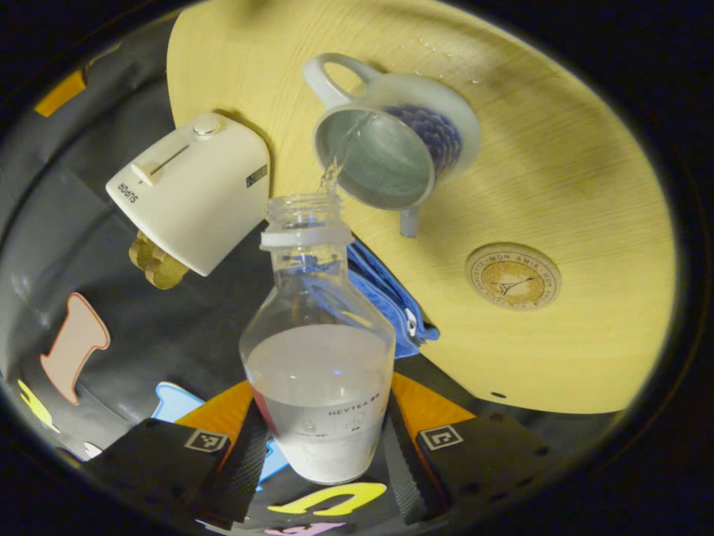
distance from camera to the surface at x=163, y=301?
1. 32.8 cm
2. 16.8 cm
1.

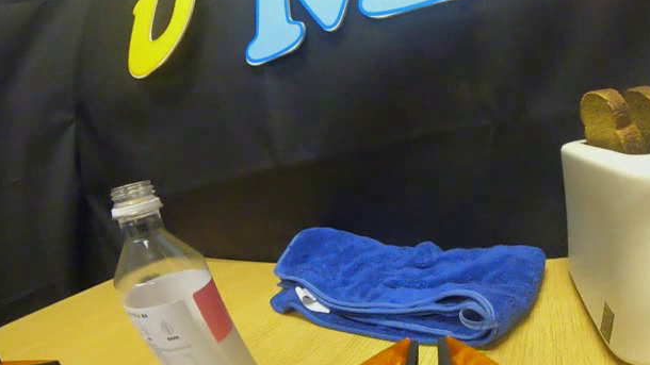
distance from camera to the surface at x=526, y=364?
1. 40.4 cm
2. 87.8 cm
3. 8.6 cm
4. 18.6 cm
4.

